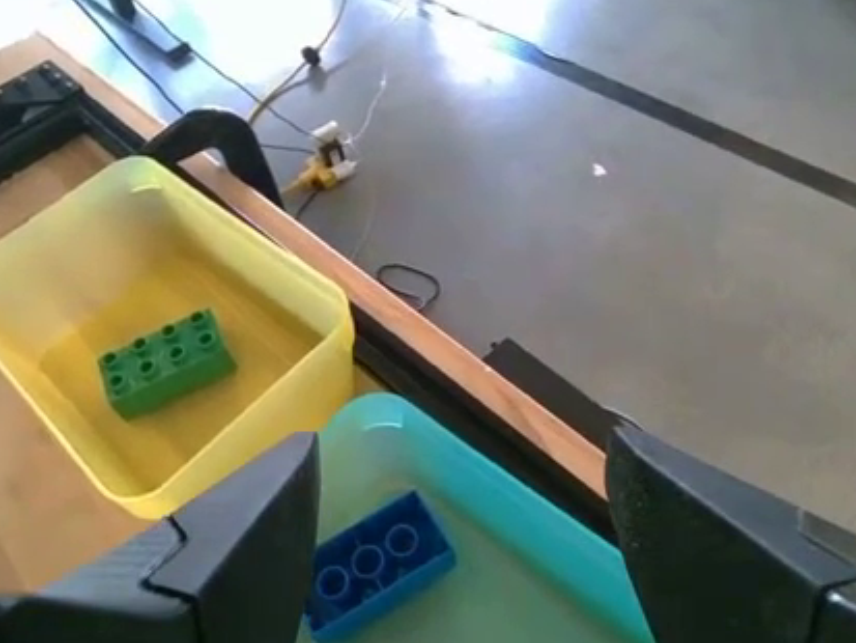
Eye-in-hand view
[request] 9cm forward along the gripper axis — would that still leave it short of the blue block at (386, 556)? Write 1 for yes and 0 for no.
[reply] 1
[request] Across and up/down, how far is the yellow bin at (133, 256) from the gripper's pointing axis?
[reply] left 17.7cm; down 3.8cm
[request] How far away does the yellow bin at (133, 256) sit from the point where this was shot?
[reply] 40.6cm
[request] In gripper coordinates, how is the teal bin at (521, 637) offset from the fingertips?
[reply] right 3.5cm; down 15.1cm; forward 11.6cm
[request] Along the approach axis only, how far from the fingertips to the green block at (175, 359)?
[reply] 22.3cm
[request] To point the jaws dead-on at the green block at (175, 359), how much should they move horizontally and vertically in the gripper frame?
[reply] left 13.0cm; down 7.4cm
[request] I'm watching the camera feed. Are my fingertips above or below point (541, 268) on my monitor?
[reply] below
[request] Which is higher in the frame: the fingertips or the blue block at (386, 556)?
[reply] the fingertips
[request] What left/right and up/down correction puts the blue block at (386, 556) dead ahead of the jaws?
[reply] left 1.9cm; down 12.2cm
